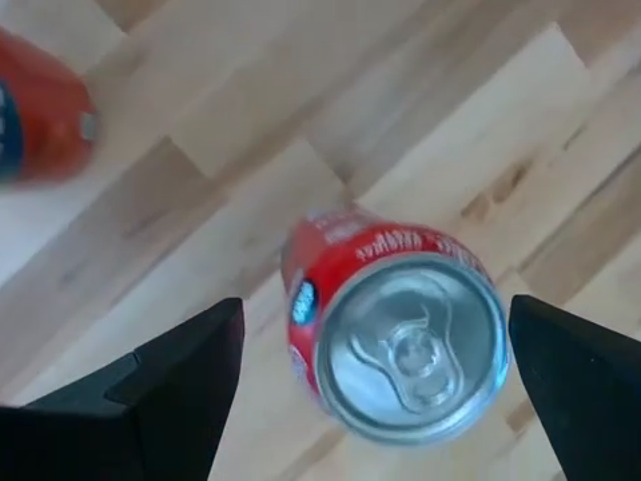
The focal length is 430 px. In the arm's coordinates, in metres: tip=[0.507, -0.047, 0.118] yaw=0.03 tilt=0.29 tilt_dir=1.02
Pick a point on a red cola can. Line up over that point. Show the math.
Red cola can: pixel (398, 336)
Going straight down, the gripper lands at: (374, 314)
Error right in the picture: about 0.007 m
Error up in the picture: about -0.006 m
Picture right, in the arm's axes = (cos(yaw), sin(yaw)) = (cos(0.03), sin(0.03)) = (1.000, 0.030)
Picture up, in the arm's axes = (-sin(yaw), cos(yaw)) = (-0.030, 1.000)
Move = error right * picture right + error up * picture up = 0.007 * (1.000, 0.030) + (-0.006) * (-0.030, 1.000) = (0.007, -0.006) m
New position = tip + move = (0.507, -0.047) + (0.007, -0.006) = (0.514, -0.053) m
Length of the move = sqrt(0.007^2 + (-0.006)^2) = 0.009 m
Lined up before the move (within 0.02 m)? 0.009 < 0.02, so yes
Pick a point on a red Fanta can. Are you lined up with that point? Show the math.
Red Fanta can: pixel (2, 111)
Going straight down, the gripper lands at: (374, 314)
Error right in the picture: about -0.109 m
Error up in the picture: about 0.058 m
Picture right, in the arm's axes = (cos(yaw), sin(yaw)) = (cos(0.03), sin(0.03)) = (1.000, 0.030)
Picture up, in the arm's axes = (-sin(yaw), cos(yaw)) = (-0.030, 1.000)
Move = error right * picture right + error up * picture up = -0.109 * (1.000, 0.030) + 0.058 * (-0.030, 1.000) = (-0.111, 0.055) m
New position = tip + move = (0.507, -0.047) + (-0.111, 0.055) = (0.396, 0.008) m
Length of the move = sqrt((-0.111)^2 + 0.055^2) = 0.124 m
Lined up (within 0.02 m)? 0.124 >= 0.02, so no
